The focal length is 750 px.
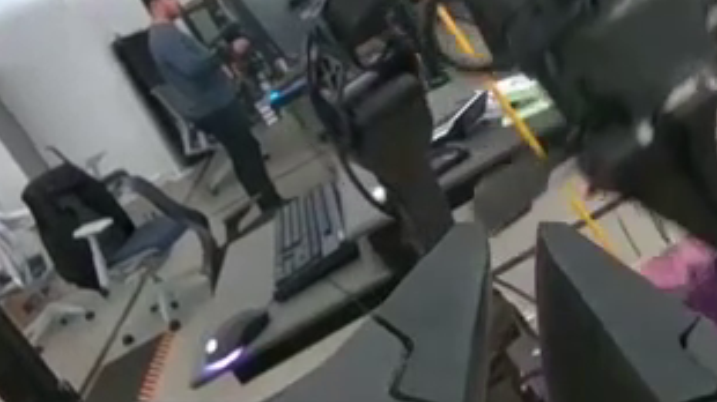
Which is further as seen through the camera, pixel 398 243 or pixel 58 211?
pixel 58 211

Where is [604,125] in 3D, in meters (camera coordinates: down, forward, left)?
(-0.036, 0.346, -0.118)

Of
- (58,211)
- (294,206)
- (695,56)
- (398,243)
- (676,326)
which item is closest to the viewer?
(676,326)

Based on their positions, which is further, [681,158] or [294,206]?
[294,206]

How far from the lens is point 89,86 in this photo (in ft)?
17.62

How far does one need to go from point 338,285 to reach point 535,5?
910 millimetres

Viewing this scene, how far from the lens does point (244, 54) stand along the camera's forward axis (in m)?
4.60

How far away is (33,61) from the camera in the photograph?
17.268 ft

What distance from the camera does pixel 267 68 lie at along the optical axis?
4604 millimetres

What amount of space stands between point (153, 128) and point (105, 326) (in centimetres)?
138.7

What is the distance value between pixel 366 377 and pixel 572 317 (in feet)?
0.12

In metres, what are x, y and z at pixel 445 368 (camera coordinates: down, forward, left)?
(0.014, 0.066, -0.008)

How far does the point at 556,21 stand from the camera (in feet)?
1.13

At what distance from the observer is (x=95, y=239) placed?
4.38 metres

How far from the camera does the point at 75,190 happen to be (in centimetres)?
432.8

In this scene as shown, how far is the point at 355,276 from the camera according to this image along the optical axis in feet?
4.01

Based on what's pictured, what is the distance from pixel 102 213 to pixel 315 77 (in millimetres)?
3984

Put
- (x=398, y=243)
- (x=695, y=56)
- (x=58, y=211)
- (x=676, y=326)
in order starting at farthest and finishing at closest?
(x=58, y=211) → (x=398, y=243) → (x=695, y=56) → (x=676, y=326)

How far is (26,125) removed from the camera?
531.5 centimetres

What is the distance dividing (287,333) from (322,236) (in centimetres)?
22.4

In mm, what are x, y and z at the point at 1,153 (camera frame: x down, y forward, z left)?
(-333, 5299, 2365)

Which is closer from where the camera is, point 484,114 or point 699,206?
point 699,206

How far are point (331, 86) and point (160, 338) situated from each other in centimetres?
406.6
